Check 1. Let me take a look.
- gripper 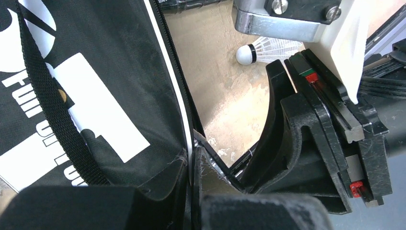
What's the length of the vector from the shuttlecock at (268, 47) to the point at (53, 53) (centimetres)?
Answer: 23.6
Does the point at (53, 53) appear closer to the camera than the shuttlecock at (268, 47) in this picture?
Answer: yes
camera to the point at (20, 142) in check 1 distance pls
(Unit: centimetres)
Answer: 15.9
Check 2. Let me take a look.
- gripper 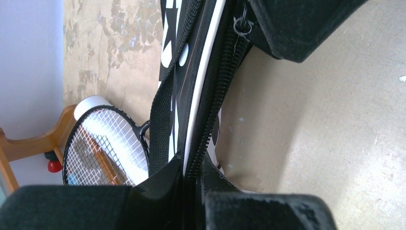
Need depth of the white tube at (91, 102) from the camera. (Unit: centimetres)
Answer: 37.1
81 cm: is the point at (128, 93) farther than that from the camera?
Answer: no
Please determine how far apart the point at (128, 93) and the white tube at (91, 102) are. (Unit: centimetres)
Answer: 6.6
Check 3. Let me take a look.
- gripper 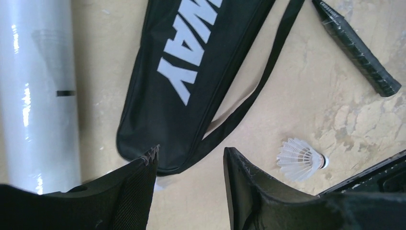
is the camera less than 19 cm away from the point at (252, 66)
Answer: no
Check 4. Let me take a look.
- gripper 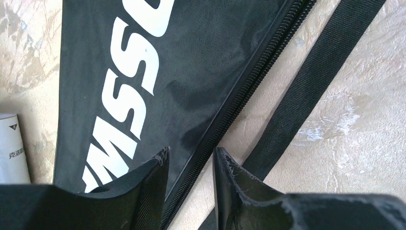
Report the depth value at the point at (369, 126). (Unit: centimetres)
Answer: 11.7
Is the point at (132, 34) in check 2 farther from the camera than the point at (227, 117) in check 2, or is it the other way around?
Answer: point at (132, 34) in check 2
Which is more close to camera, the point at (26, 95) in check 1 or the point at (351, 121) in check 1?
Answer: point at (351, 121) in check 1
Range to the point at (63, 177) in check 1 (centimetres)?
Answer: 16.6
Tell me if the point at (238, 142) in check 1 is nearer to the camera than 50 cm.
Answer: yes
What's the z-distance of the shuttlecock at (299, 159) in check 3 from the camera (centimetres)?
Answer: 33.8
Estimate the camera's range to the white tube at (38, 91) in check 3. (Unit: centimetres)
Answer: 19.5
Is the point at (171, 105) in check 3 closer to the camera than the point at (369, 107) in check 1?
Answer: no
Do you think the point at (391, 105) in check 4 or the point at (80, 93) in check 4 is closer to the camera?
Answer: point at (391, 105) in check 4
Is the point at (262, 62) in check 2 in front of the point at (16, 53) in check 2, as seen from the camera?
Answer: yes
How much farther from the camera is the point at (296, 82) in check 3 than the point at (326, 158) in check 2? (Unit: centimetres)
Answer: 8.7
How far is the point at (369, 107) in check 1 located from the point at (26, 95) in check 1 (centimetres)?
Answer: 22.3
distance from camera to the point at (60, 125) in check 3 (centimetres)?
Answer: 21.2
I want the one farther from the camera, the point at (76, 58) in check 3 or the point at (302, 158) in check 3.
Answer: point at (302, 158) in check 3
